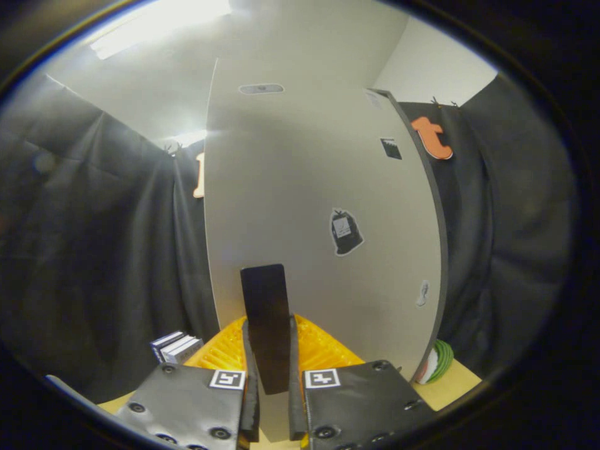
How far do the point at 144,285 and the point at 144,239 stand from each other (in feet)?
0.79

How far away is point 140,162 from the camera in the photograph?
0.72 m

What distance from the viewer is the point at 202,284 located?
0.73 metres

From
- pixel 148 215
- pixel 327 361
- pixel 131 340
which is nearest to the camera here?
pixel 327 361

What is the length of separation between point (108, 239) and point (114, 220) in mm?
93

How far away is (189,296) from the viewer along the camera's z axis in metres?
0.74

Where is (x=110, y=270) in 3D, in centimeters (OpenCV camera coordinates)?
(-71.7, 19.3, 51.3)

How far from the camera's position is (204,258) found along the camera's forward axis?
0.74 meters

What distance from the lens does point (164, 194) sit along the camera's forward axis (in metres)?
0.82

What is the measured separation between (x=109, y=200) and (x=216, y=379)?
35.27 inches

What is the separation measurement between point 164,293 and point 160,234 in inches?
12.42

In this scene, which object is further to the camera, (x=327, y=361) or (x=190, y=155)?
(x=190, y=155)

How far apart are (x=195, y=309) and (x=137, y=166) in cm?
80.6

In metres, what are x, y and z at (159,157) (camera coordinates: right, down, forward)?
(-0.717, -0.418, 0.833)

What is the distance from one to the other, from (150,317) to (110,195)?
0.64 m

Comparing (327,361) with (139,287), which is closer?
(327,361)

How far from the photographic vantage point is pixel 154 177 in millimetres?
807

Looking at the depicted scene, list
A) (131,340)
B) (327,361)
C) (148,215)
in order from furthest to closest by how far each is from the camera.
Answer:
(148,215) > (131,340) > (327,361)

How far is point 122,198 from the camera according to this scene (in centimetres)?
62.2

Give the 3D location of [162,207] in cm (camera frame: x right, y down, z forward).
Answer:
(-64.6, -10.6, 81.4)

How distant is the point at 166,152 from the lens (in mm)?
862

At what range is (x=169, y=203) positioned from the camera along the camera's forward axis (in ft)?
2.72

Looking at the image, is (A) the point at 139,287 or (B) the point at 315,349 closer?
(B) the point at 315,349
